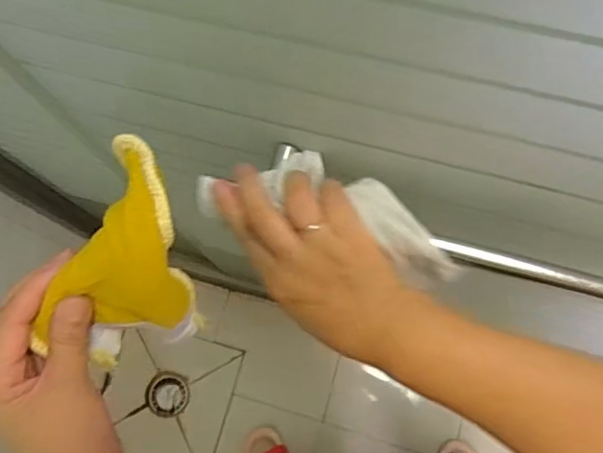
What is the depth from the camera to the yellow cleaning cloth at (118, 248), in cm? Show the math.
Edges: (138, 136), (43, 355)
Actual size parallel to the image plane ≈ 13.0 cm
Size in the image = sqrt((138 - 43)^2 + (355 - 136)^2) = 239 px
Focal length ≈ 560 px
Depth = focal length * actual size / size in the image = 560 * 13.0 / 239 = 30.5 cm
